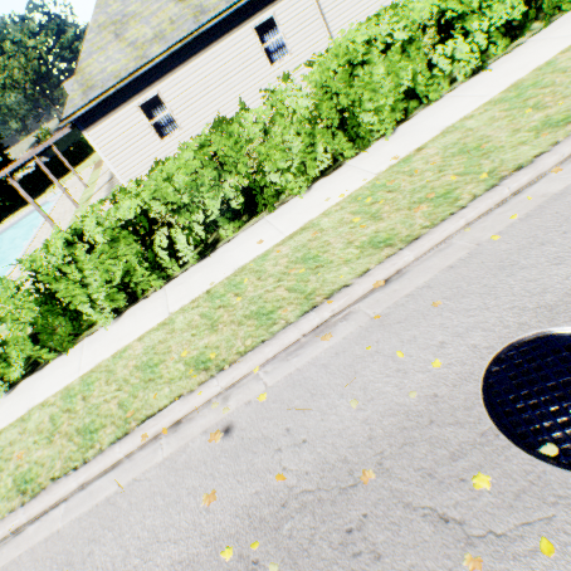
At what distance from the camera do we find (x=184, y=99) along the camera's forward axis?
14259 millimetres

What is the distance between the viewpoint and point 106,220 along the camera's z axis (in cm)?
660

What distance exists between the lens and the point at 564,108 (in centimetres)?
547

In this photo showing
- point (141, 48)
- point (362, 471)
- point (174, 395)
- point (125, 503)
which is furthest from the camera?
point (141, 48)

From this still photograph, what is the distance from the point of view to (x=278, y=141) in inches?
261

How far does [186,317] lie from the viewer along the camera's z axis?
5985 millimetres

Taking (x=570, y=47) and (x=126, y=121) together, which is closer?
(x=570, y=47)

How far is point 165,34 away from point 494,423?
15.3 meters

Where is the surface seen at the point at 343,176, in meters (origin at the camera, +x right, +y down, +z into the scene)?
(0.99, -1.91, 7.07)

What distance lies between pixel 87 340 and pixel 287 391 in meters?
4.63

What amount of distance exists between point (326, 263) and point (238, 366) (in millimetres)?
1777

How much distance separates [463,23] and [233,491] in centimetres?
822

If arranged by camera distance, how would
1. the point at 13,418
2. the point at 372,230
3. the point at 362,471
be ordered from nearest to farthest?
the point at 362,471 → the point at 372,230 → the point at 13,418

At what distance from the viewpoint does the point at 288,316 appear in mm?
4890

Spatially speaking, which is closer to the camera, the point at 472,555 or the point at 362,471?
the point at 472,555

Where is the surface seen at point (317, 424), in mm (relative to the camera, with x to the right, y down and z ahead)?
(269, 1246, 3737)

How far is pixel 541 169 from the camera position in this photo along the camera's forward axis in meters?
4.84

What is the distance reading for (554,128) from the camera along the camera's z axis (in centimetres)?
524

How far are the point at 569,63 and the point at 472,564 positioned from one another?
272 inches

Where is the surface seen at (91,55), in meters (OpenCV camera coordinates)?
(-7.04, -8.31, 13.58)

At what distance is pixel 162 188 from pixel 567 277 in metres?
5.54

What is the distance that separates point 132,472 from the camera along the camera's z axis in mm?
4321

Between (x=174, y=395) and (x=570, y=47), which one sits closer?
(x=174, y=395)
